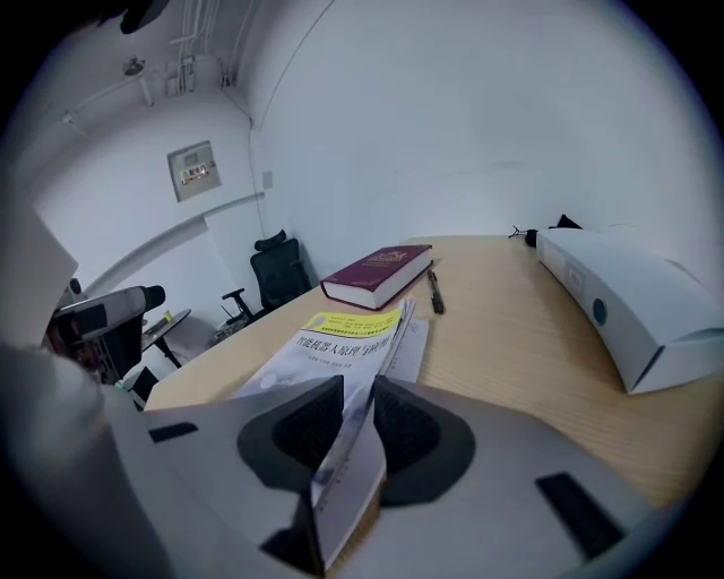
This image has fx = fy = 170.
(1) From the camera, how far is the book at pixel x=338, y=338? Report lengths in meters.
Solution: 0.215
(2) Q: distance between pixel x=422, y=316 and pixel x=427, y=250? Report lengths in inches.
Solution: 7.4
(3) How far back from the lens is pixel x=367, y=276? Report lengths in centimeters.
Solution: 30.3
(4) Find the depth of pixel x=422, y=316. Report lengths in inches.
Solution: 9.2
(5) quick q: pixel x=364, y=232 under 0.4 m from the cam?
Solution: no
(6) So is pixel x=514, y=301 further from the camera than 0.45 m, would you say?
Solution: no
